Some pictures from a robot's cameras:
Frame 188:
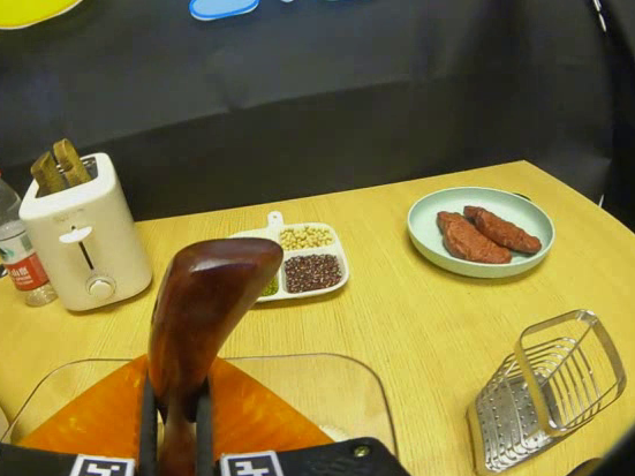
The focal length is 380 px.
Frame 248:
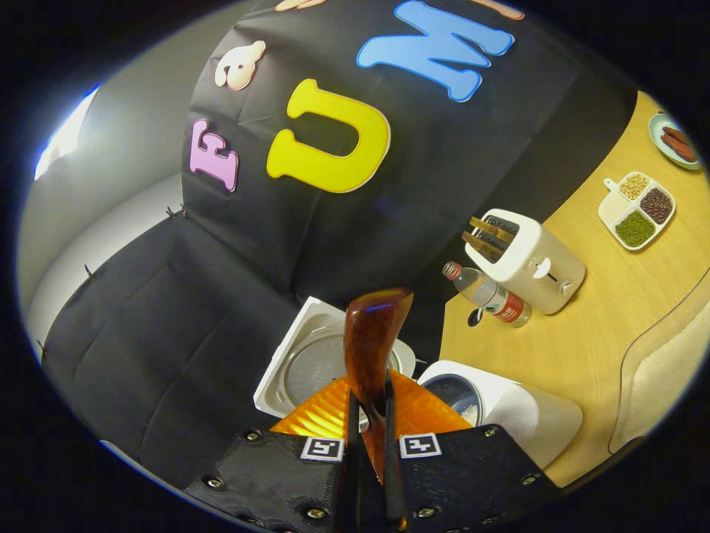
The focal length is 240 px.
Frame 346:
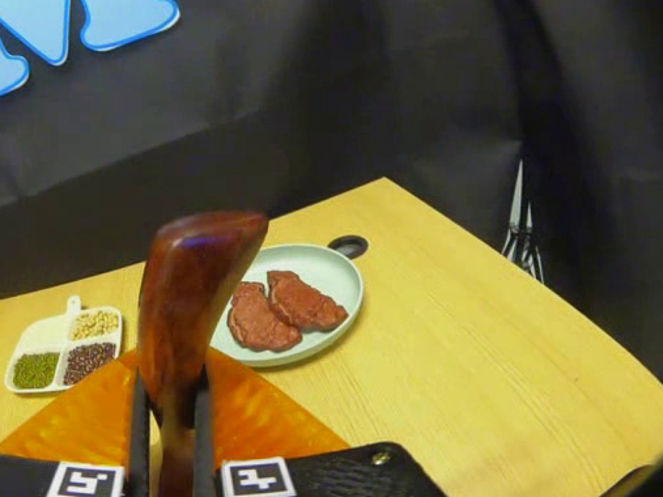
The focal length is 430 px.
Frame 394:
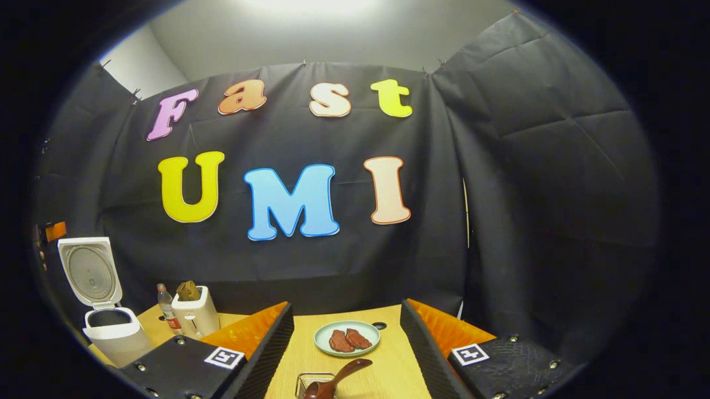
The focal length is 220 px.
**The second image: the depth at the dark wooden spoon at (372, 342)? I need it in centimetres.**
9.1 cm

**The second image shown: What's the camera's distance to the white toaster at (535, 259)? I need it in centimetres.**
28.8 cm

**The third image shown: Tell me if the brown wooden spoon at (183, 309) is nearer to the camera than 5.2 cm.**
no

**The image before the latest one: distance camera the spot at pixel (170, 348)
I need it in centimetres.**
9.9 cm

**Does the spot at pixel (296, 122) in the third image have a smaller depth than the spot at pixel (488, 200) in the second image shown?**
no

